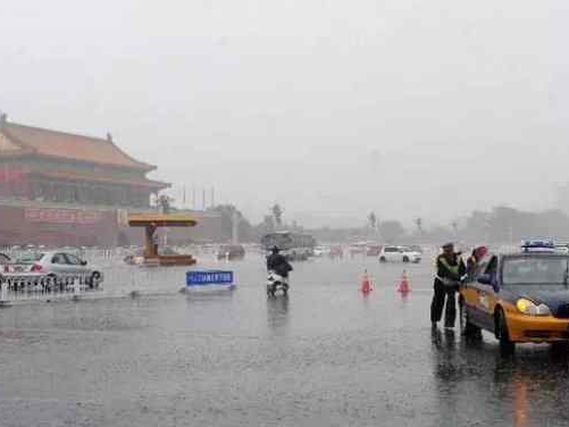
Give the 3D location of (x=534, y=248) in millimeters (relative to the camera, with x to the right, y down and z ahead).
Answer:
(4272, 593, 13672)

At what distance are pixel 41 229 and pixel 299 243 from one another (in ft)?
72.2

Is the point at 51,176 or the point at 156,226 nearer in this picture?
the point at 156,226

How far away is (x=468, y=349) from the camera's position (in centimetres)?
1085

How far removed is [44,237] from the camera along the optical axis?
68.3 meters

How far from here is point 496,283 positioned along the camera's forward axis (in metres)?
10.8

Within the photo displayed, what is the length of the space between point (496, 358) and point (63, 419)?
18.0 feet

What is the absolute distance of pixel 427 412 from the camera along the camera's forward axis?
6765 mm

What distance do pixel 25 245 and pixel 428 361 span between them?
2322 inches

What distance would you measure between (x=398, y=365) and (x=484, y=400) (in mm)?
2289

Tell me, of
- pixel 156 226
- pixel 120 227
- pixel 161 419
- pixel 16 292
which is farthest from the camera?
pixel 120 227

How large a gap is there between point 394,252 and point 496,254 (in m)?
49.6

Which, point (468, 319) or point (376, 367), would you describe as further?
point (468, 319)

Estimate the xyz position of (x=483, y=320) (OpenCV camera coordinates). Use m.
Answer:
(2.79, 1.51, 11.25)

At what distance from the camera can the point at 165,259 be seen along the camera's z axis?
44927mm

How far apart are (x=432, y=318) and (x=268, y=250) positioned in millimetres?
50268

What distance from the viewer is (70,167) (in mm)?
75955

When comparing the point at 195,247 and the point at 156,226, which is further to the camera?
the point at 195,247

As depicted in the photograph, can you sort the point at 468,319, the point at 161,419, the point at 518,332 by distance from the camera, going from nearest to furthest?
1. the point at 161,419
2. the point at 518,332
3. the point at 468,319

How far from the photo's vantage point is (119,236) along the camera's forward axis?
252 ft

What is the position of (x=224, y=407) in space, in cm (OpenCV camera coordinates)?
(-53, 171, 711)

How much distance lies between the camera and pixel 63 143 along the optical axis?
76792 mm

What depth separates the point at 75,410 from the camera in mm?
7031
